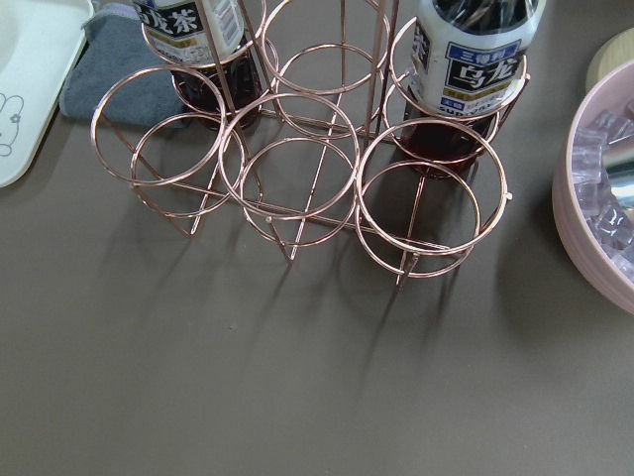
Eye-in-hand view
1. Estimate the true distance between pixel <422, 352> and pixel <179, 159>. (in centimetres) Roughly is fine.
Approximately 27 centimetres
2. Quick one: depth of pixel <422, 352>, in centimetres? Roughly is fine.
Approximately 35 centimetres
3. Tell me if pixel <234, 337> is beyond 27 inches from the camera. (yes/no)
No
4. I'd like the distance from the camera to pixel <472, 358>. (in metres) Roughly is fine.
Approximately 0.35 metres
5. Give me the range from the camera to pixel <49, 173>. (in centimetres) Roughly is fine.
Approximately 41 centimetres
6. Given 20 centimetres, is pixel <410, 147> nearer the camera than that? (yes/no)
No
